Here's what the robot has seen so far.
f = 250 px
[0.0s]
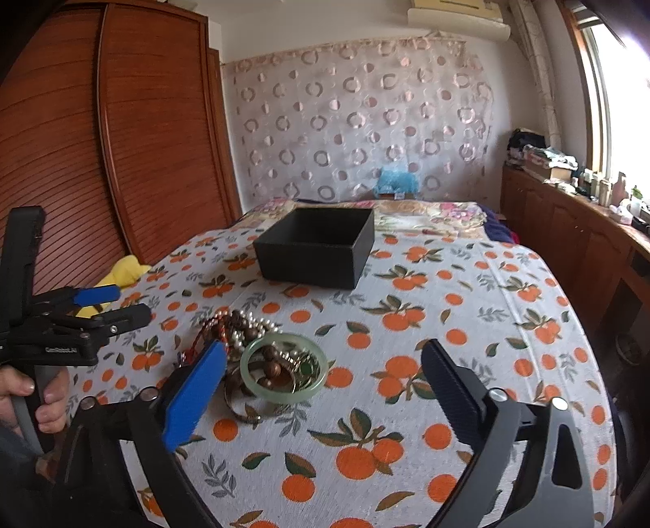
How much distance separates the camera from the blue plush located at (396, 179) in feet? 6.3 feet
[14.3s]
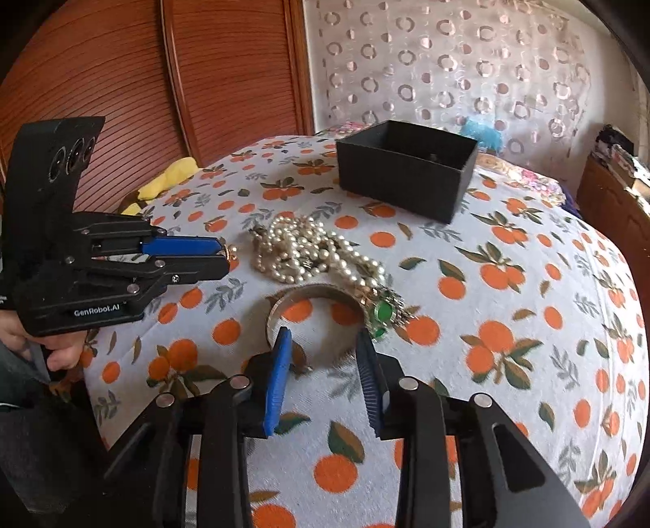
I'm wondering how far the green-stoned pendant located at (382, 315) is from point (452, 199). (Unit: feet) 0.4 feet
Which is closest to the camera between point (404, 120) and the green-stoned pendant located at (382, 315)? the green-stoned pendant located at (382, 315)
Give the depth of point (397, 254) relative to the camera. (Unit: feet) 0.6 feet
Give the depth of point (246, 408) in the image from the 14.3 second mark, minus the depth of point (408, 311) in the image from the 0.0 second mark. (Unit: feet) -0.6 feet
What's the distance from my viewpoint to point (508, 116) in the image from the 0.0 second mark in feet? 4.4 feet
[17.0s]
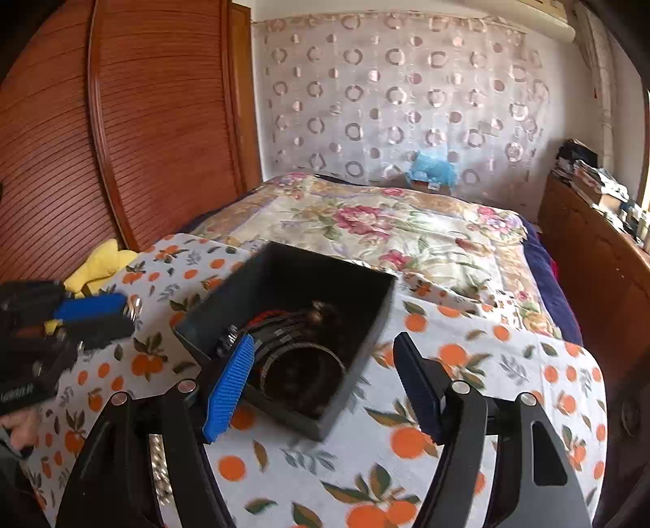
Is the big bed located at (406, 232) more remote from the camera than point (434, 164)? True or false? false
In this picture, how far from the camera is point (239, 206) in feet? 3.5 feet
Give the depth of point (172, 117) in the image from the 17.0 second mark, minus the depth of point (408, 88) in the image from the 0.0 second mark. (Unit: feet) -2.6 feet
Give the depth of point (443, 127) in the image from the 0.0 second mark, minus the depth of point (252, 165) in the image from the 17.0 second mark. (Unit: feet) -1.3 feet
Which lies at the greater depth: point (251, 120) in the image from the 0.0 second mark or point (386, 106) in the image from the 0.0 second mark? point (251, 120) in the image from the 0.0 second mark
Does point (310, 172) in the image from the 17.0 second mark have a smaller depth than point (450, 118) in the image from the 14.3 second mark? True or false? false
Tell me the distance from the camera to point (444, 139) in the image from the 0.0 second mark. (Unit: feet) 5.5 feet
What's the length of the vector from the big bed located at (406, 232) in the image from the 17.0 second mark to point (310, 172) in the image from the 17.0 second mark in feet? 4.6 feet
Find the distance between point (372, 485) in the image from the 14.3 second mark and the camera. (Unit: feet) 0.3 feet
